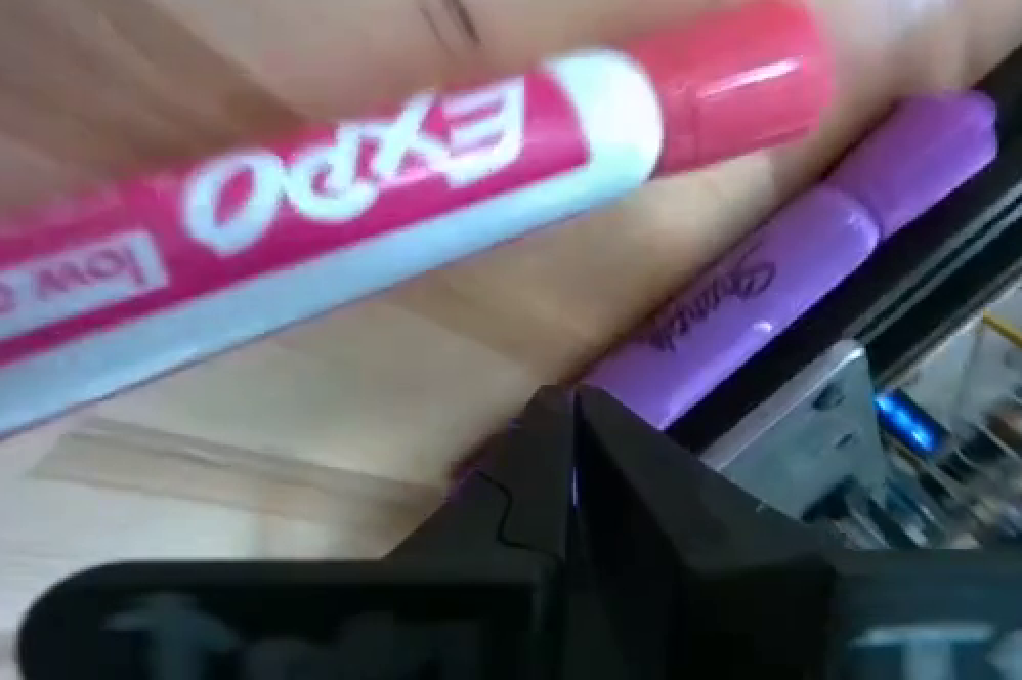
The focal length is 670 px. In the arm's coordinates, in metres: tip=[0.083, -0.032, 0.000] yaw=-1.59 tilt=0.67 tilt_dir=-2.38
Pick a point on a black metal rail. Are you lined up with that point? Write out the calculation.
Black metal rail: pixel (1016, 209)
Where the gripper would land, going straight down: (551, 372)
Gap right in the image: about 0.093 m
Gap up in the image: about 0.012 m
Image right, in the arm's axes = (cos(yaw), sin(yaw)) = (cos(-1.59), sin(-1.59)) = (-0.019, -1.000)
Image up, in the arm's axes = (-sin(yaw), cos(yaw)) = (1.000, -0.019)
Move = gap right * image right + gap up * image up = 0.093 * (-0.019, -1.000) + 0.012 * (1.000, -0.019) = (0.010, -0.093) m
Goal = tip + move = (0.083, -0.032) + (0.010, -0.093) = (0.093, -0.125) m
Length of the move = sqrt(0.010^2 + (-0.093)^2) = 0.094 m
Lined up (within 0.02 m)? 0.094 >= 0.02, so no
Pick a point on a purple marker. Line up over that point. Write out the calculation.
Purple marker: pixel (793, 250)
Where the gripper would land, going straight down: (551, 372)
Gap right in the image: about 0.042 m
Gap up in the image: about 0.017 m
Image right, in the arm's axes = (cos(yaw), sin(yaw)) = (cos(-1.59), sin(-1.59)) = (-0.019, -1.000)
Image up, in the arm's axes = (-sin(yaw), cos(yaw)) = (1.000, -0.019)
Move = gap right * image right + gap up * image up = 0.042 * (-0.019, -1.000) + 0.017 * (1.000, -0.019) = (0.016, -0.042) m
Goal = tip + move = (0.083, -0.032) + (0.016, -0.042) = (0.099, -0.074) m
Length of the move = sqrt(0.016^2 + (-0.042)^2) = 0.045 m
Already lined up (within 0.02 m)? 0.045 >= 0.02, so no
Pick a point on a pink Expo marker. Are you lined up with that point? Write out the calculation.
Pink Expo marker: pixel (341, 168)
Where the gripper would land, going straight down: (551, 372)
Gap right in the image: about -0.030 m
Gap up in the image: about 0.057 m
Image right, in the arm's axes = (cos(yaw), sin(yaw)) = (cos(-1.59), sin(-1.59)) = (-0.019, -1.000)
Image up, in the arm's axes = (-sin(yaw), cos(yaw)) = (1.000, -0.019)
Move = gap right * image right + gap up * image up = -0.030 * (-0.019, -1.000) + 0.057 * (1.000, -0.019) = (0.058, 0.029) m
Goal = tip + move = (0.083, -0.032) + (0.058, 0.029) = (0.141, -0.003) m
Length of the move = sqrt(0.058^2 + 0.029^2) = 0.065 m
Lined up (within 0.02 m)? 0.065 >= 0.02, so no
